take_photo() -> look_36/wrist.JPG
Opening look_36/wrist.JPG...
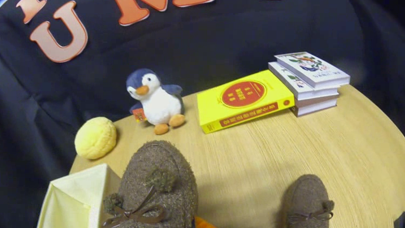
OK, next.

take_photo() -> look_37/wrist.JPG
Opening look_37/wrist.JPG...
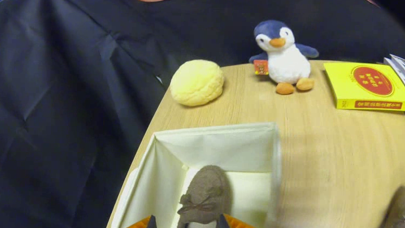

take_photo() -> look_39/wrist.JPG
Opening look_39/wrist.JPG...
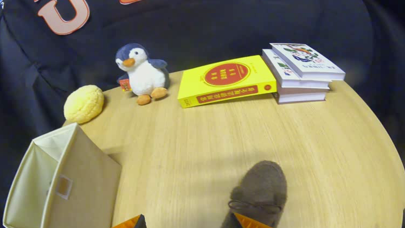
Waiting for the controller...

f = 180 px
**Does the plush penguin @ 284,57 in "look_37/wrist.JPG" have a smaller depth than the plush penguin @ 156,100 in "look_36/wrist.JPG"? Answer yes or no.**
yes

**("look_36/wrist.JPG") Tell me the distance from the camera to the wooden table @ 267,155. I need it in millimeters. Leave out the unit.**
381

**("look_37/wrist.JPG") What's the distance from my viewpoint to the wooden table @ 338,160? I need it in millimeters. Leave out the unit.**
281

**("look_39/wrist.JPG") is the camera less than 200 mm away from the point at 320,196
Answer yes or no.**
no

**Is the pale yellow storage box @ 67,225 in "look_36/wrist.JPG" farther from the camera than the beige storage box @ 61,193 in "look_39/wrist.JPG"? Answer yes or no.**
yes

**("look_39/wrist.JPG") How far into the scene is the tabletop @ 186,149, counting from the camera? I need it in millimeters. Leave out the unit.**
394

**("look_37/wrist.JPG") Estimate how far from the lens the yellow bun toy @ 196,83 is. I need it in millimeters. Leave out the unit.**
513

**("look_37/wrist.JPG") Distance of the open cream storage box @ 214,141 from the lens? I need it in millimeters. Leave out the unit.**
268

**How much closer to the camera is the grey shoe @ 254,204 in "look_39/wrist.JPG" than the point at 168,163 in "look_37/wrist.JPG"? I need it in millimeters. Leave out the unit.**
112

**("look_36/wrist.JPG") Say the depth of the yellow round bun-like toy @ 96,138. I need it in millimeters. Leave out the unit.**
528

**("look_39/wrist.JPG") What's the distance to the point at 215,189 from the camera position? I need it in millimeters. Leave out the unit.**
305

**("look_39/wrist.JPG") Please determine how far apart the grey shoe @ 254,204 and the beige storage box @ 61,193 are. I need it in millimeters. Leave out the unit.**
290

